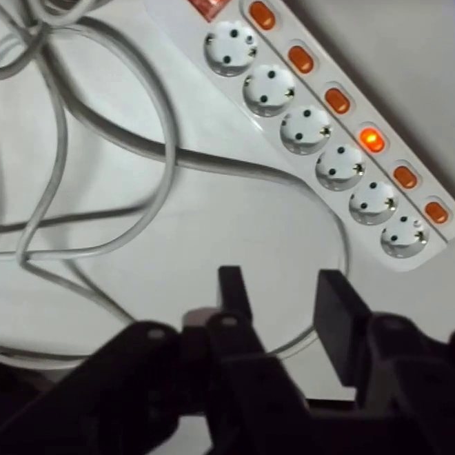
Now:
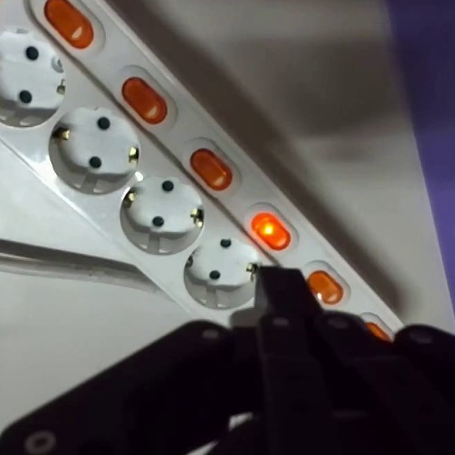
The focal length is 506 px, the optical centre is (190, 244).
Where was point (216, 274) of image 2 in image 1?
[332, 171]
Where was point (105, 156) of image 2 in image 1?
[270, 95]
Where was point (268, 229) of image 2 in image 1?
[370, 139]
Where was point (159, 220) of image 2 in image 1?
[299, 135]
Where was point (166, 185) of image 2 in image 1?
[306, 113]
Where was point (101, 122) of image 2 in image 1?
[270, 73]
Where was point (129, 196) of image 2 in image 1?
[285, 119]
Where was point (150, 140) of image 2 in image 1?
[302, 84]
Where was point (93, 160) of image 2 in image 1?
[262, 97]
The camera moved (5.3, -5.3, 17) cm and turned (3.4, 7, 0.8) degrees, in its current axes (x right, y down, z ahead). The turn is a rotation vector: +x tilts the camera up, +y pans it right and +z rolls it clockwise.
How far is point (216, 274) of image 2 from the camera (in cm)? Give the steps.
Same point in image 1: (332, 171)
Lens distortion: small
Corrected for the turn = (332, 171) rotated by (-3.4, -7, -0.8) degrees = (266, 201)
Disparity in y = 201 − 274 = -73 px
Pixels from centre = 201 − 244 = -43 px
Depth = (focal length × move down − pixels from centre × move ahead) / disparity = (506 × (-5.3) − (-43) × 17) / (-73) = (-2681.8 − (-731)) / (-73) = -1950.8 / (-73) = 26.7 cm
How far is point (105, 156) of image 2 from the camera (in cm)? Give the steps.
Same point in image 1: (270, 95)
Lens distortion: small
Corrected for the turn = (270, 95) rotated by (-3.4, -7, -0.8) degrees = (205, 128)
Disparity in x = 205 − 105 = 100 px
Pixels from centre = 205 − 190 = 15 px
Depth = (focal length × move right − pixels from centre × move ahead) / disparity = (506 × 5.3 − 15 × 17) / 100 = (2681.8 − 255) / 100 = 2426.8 / 100 = 24.3 cm
